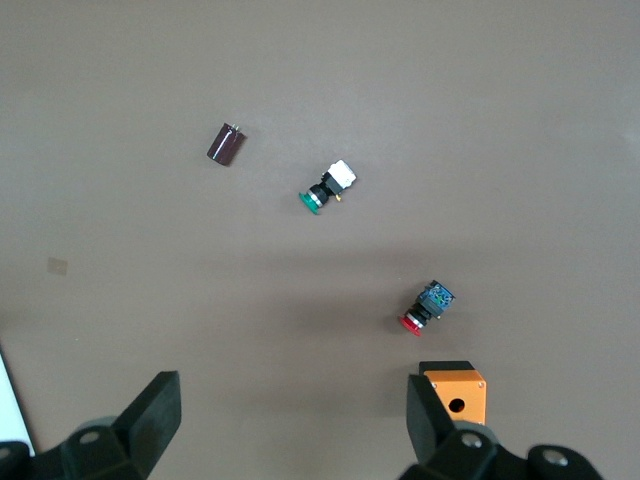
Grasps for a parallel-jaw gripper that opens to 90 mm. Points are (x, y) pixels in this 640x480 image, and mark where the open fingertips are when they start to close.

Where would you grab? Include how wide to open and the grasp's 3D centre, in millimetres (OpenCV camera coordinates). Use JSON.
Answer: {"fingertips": [[402, 326], [445, 282]], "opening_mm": 90, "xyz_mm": [147, 92, 562]}

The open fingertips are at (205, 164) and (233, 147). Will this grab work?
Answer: No

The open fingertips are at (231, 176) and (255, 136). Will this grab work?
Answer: No

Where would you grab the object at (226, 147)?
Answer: [[212, 136], [243, 155]]

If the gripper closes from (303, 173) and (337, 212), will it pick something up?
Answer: Yes

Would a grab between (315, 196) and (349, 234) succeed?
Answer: No

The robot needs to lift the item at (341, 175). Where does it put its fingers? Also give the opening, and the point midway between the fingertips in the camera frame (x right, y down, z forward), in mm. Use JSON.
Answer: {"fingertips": [[315, 172], [342, 204]], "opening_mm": 58, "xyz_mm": [9, -74, 543]}

